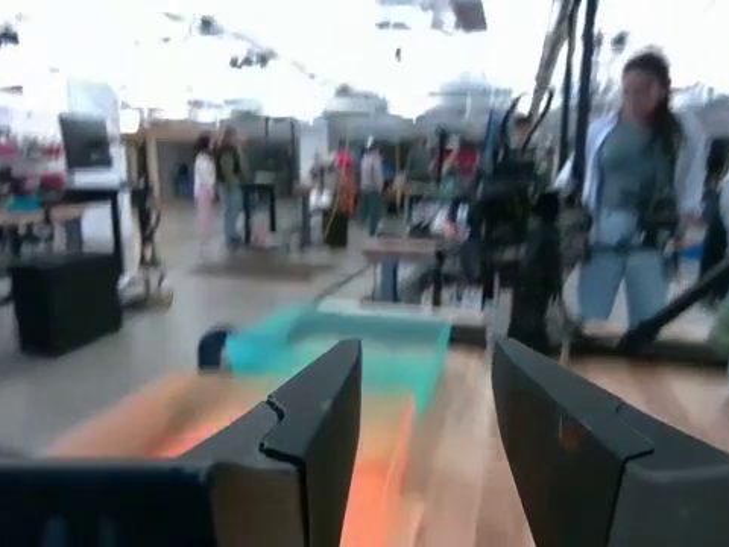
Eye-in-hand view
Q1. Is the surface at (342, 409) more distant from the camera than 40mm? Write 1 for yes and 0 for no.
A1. 1

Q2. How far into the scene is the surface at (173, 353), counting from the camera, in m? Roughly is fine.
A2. about 3.25m

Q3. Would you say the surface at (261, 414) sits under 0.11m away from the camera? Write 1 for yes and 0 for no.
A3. 1

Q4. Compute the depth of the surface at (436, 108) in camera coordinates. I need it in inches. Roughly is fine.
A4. about 191in

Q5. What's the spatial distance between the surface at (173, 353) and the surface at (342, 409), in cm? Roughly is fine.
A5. about 344cm

